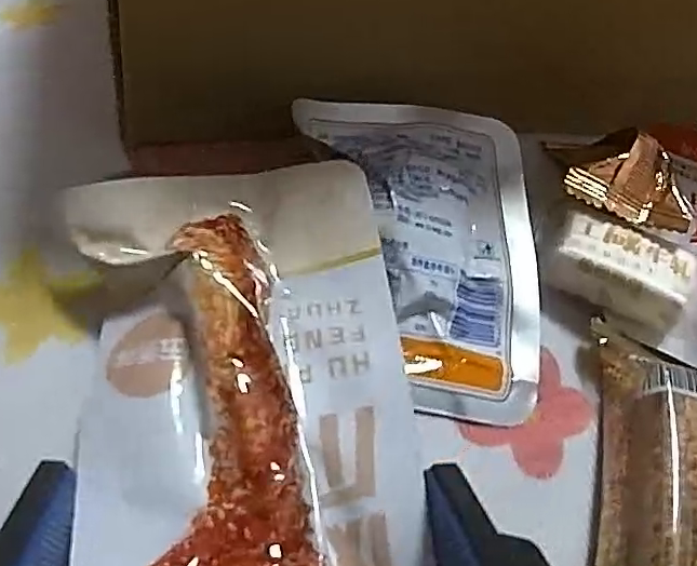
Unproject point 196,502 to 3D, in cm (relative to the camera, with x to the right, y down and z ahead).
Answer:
(-2.6, 3.9, 11.0)

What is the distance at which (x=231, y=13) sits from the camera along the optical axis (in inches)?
5.60

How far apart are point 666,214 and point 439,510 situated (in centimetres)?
10.9

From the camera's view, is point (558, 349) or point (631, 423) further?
point (558, 349)

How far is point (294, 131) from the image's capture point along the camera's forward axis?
180mm

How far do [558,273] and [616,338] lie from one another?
22mm

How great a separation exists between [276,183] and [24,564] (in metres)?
0.10

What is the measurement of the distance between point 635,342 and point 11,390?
5.79 inches

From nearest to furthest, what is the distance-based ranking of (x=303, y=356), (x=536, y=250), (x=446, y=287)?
(x=303, y=356) < (x=446, y=287) < (x=536, y=250)

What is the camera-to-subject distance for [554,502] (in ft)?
0.45

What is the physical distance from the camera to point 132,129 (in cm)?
16.5

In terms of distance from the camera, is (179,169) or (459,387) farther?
(179,169)

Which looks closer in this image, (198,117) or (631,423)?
(631,423)

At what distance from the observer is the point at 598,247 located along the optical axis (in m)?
0.16

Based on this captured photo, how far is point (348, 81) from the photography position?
0.17 m

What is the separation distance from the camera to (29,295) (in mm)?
139

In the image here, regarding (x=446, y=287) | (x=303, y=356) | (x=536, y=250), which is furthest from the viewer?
(x=536, y=250)

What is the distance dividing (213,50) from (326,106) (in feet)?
0.11

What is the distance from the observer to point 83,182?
0.530 ft

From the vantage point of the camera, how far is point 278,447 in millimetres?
114

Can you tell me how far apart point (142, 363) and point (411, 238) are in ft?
0.22

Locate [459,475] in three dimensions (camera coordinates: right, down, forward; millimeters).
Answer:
(20, 34, 114)

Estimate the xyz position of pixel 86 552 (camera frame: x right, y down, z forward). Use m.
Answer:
(-0.046, 0.049, 0.106)
